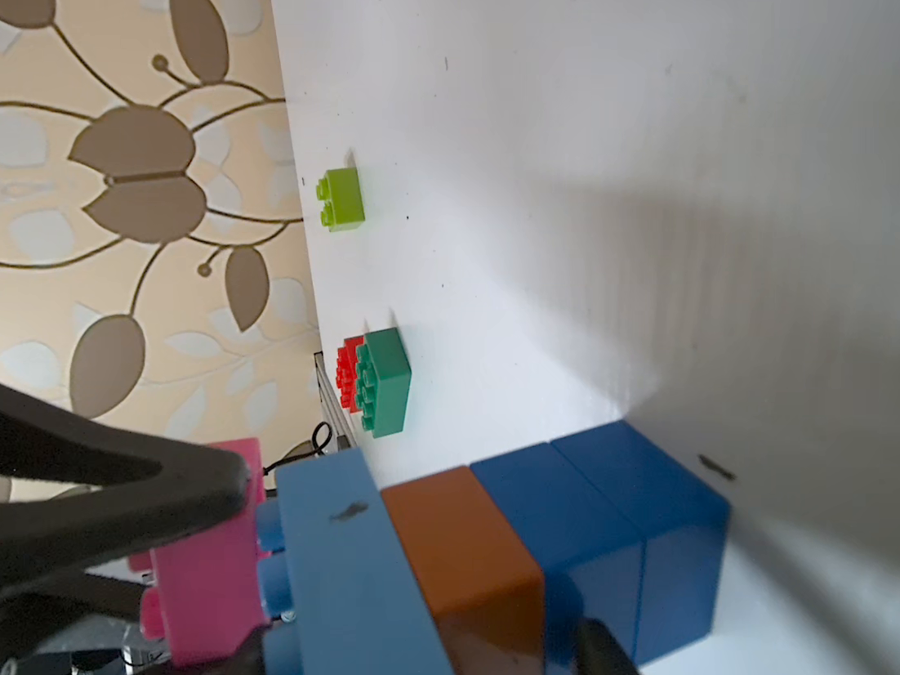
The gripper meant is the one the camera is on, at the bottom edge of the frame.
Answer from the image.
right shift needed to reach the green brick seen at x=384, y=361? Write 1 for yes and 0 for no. 0
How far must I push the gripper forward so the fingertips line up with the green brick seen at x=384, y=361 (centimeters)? 19.4 centimeters along the approach axis.
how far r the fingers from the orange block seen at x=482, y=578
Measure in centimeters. My estimate: 2.5 centimeters.
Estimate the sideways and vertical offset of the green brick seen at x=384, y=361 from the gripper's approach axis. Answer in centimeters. Shift 1.8 centimeters left and 4.7 centimeters down.
